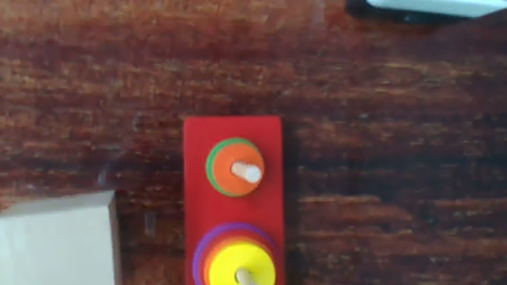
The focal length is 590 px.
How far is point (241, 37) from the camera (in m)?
0.365
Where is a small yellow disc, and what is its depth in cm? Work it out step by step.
Location: (239, 255)
Endpoints: (214, 259), (274, 283)
Size in pixels = sqrt((274 - 214)**2 + (283 - 259)**2) = 65 px
True size ~ 3.6 cm
Distance from the camera = focal length * true size / size in pixels = 590 * 3.6 / 65 = 32.7 cm
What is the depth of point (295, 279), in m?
0.370
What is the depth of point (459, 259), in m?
0.379
